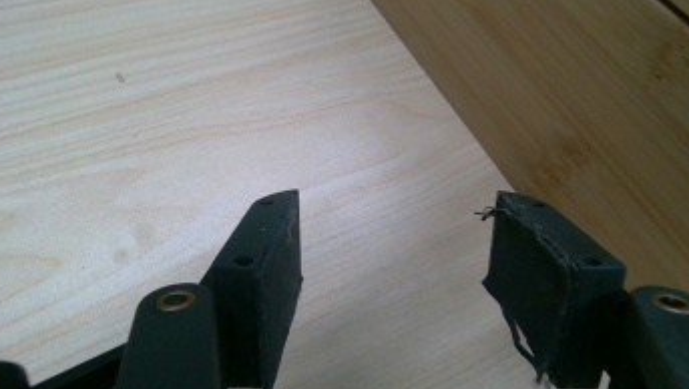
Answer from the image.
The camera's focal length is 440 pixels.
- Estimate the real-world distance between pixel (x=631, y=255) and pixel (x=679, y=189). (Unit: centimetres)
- 2.6 cm
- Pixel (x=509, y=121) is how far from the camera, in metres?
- 0.139 m
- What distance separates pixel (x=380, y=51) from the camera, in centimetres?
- 18.1 cm
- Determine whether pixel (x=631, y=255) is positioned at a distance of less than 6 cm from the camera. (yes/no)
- no
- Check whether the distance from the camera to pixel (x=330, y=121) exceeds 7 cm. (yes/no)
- yes
